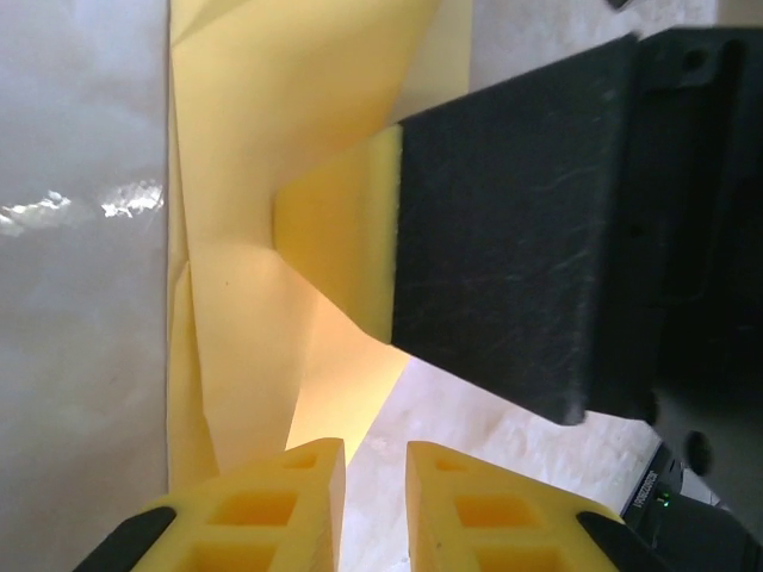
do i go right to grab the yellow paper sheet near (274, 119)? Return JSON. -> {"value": false}
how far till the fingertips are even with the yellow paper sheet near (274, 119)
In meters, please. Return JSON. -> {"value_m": 0.038}
